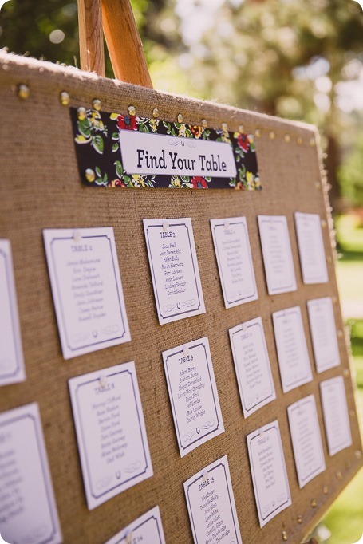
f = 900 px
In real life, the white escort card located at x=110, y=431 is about 0.150 m long.
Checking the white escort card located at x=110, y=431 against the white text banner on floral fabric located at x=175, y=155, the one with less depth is the white escort card.
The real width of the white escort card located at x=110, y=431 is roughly 0.082 m.
